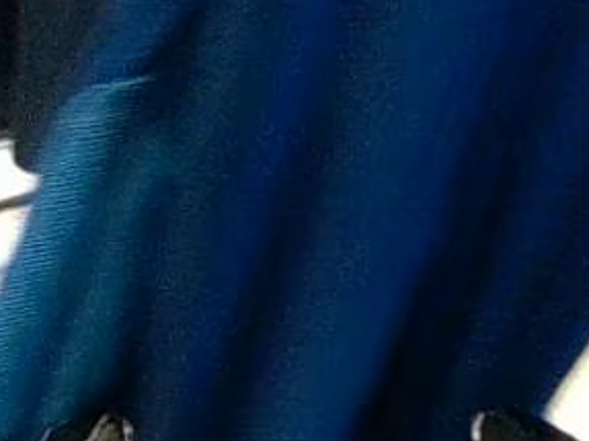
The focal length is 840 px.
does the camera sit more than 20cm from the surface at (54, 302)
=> No
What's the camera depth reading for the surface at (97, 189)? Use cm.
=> 10.0cm
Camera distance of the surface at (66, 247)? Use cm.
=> 10.1cm
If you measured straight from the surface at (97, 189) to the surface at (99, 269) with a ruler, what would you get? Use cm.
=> 1.1cm
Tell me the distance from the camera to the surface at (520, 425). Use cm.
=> 10.1cm
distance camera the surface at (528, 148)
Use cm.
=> 10.2cm
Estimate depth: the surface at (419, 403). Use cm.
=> 12.1cm
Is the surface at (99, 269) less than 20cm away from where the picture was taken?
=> Yes
